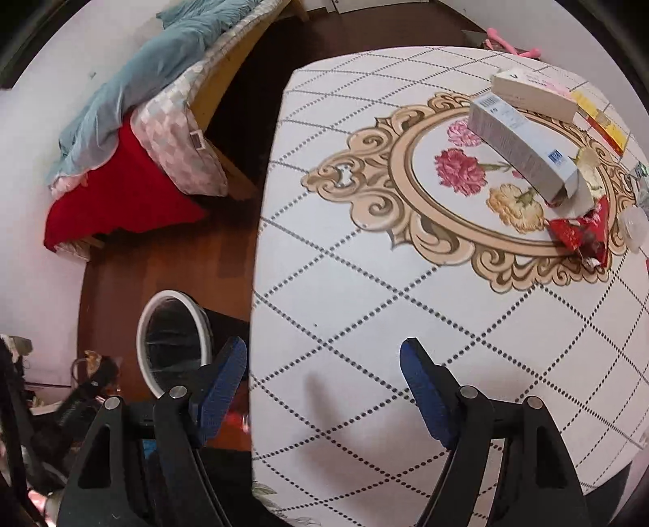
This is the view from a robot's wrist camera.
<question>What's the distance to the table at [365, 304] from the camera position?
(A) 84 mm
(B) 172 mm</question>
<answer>(B) 172 mm</answer>
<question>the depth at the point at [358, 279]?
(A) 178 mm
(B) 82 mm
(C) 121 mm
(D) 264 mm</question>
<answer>(A) 178 mm</answer>
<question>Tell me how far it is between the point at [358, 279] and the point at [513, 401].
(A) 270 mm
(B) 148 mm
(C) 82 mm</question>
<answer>(B) 148 mm</answer>
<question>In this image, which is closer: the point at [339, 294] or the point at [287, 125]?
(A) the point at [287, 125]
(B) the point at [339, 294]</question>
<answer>(B) the point at [339, 294]</answer>
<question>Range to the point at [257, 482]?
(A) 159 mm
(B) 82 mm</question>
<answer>(A) 159 mm</answer>
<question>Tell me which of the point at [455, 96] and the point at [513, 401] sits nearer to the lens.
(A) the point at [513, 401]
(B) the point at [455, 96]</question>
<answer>(A) the point at [513, 401]</answer>
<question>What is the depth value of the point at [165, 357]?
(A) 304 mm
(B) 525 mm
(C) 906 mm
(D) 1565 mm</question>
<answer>(B) 525 mm</answer>
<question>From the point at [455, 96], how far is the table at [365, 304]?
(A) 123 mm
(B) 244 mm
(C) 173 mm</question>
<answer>(B) 244 mm</answer>
